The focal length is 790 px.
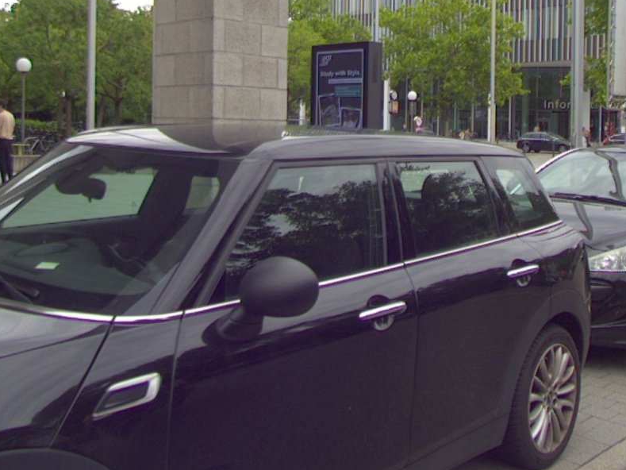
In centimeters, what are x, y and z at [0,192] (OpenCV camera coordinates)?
(-123, -16, 306)

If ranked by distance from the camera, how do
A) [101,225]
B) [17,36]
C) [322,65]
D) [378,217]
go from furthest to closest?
[17,36] → [322,65] → [378,217] → [101,225]

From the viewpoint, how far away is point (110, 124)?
3.23 m

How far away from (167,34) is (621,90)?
12.5 meters

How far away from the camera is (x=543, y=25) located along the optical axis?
78222mm

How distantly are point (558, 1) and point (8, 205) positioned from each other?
80.8 metres

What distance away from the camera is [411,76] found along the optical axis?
44862 mm

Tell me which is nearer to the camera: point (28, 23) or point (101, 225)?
point (101, 225)

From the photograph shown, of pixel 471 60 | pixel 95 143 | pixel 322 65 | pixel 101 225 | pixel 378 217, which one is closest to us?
pixel 95 143

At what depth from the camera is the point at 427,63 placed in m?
41.8

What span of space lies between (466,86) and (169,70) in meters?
40.0

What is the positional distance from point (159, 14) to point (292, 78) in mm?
970

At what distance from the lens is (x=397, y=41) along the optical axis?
43.0 m

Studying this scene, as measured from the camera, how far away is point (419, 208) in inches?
150

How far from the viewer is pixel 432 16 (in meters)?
42.8

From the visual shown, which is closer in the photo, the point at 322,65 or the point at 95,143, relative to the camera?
the point at 95,143

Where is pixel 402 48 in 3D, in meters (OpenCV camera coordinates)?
(4.97, -9.97, 43.20)

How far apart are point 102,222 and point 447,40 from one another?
1574 inches

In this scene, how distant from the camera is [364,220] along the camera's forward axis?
13.5 feet

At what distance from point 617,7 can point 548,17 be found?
6723 cm

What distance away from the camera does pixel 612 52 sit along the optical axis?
14843mm

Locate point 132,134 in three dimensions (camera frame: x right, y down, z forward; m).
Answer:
(-0.65, -0.35, 2.79)
